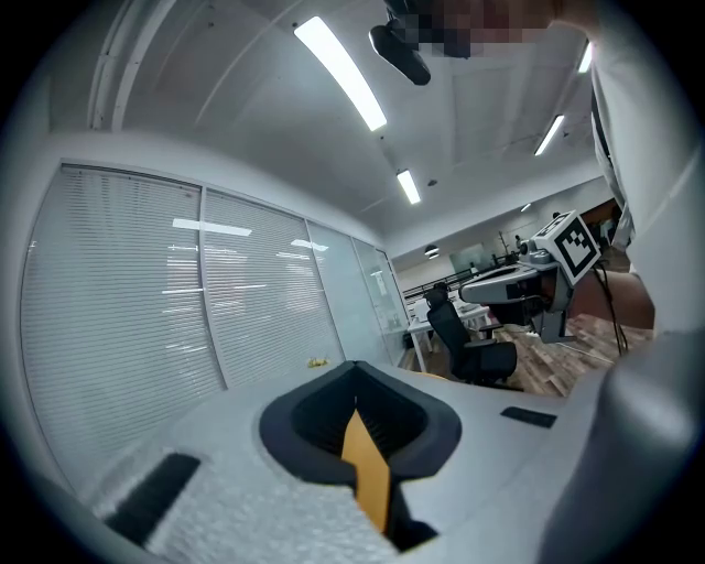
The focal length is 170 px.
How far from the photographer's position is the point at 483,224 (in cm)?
355.9

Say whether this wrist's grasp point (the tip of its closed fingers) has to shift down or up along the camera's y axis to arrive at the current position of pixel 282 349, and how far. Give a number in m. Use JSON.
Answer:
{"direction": "down", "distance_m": 0.442}

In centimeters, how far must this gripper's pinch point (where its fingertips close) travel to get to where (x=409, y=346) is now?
362.1

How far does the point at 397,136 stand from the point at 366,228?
6.391ft

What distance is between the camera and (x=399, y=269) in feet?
17.231

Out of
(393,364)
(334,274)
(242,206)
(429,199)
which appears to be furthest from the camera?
(429,199)

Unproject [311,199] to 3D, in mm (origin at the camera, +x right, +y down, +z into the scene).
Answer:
(-543, -1115, 2096)

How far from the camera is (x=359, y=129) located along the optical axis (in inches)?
76.75

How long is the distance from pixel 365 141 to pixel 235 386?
10.845ft

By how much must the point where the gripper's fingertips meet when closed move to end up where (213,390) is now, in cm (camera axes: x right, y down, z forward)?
(-73.7, 52.3, 52.3)

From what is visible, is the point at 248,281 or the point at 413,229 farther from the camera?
the point at 413,229

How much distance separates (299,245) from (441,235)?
12.174 feet

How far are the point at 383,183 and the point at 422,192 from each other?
1.217 metres

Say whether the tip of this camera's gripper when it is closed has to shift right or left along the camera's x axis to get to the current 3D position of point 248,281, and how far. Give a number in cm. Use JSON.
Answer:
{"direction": "left", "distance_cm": 72.9}

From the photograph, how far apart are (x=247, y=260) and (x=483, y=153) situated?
195.55 inches

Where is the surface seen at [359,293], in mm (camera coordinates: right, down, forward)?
(123, 173, 2402)

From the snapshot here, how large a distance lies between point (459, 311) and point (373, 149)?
282.0cm

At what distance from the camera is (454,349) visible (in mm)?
1231

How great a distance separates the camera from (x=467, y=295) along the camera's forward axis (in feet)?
0.669

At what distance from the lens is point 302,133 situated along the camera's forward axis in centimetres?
178.2

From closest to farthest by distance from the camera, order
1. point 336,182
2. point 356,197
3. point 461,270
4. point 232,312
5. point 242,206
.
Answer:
point 232,312, point 242,206, point 336,182, point 356,197, point 461,270

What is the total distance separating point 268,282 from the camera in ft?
3.937

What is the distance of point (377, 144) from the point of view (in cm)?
228.8

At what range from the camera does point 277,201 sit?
60.10 inches

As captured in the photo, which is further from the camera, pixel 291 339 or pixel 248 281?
pixel 291 339

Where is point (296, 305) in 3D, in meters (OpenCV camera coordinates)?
(-0.461, 0.204, 1.366)

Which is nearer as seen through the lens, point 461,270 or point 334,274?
point 334,274
